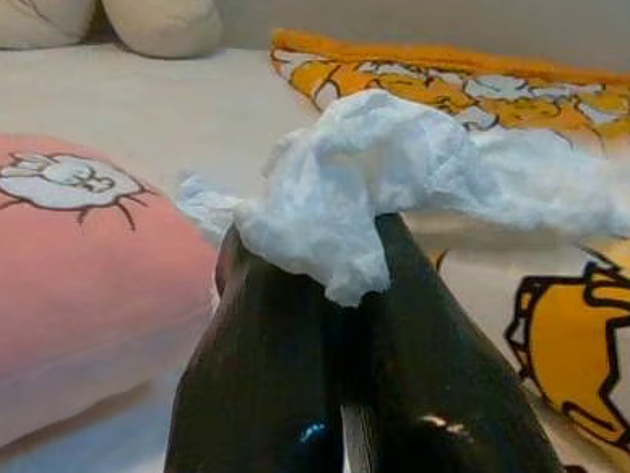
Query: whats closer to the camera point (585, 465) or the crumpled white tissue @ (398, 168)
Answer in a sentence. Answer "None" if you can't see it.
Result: The crumpled white tissue @ (398, 168) is closest.
